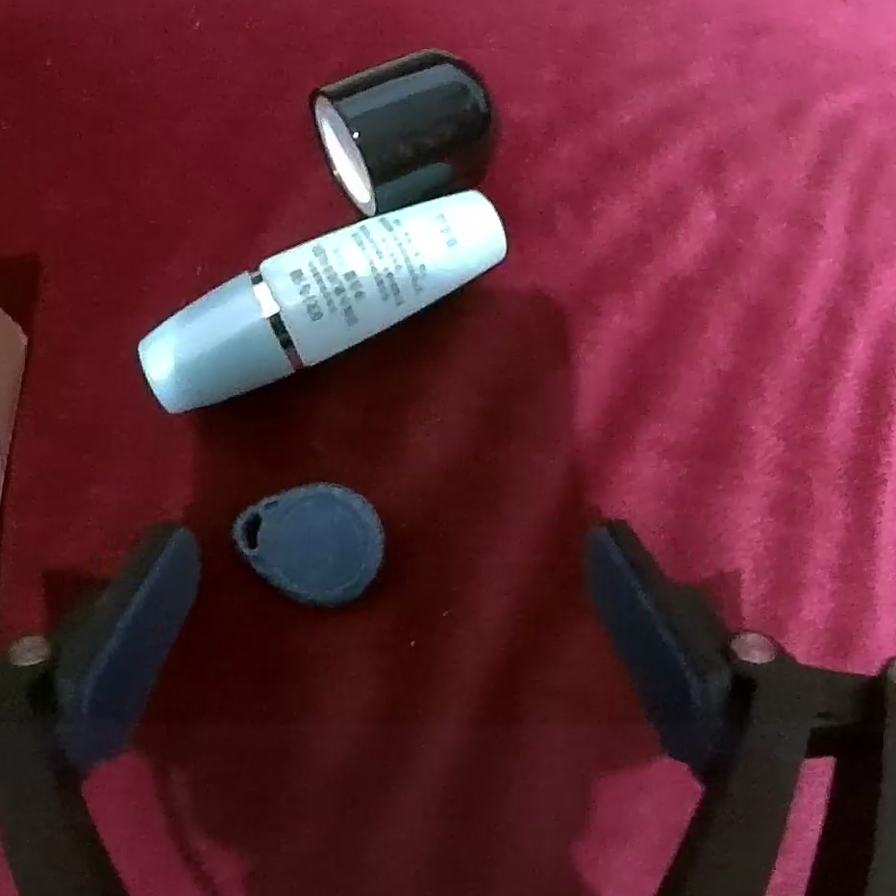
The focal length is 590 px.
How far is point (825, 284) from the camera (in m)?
0.150
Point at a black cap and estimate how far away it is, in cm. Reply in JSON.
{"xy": [404, 128], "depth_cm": 12.9}
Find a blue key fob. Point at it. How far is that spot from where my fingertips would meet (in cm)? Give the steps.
Where the fingertips would meet: pixel (399, 533), depth ≈ 12.9 cm
Blue key fob: pixel (312, 540), depth ≈ 12.4 cm
Forward = object depth - fingertip depth = 12.4 - 12.9 = -0.5 cm
Right of the fingertips ≈ -1.9 cm
Down from the fingertips ≈ 0.0 cm
Straight-line distance = √(forward² + right² + down²) = √((-0.5)² + (-1.9)² + 0.0²) = 2.0 cm
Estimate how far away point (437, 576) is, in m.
0.125
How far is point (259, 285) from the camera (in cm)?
12.6
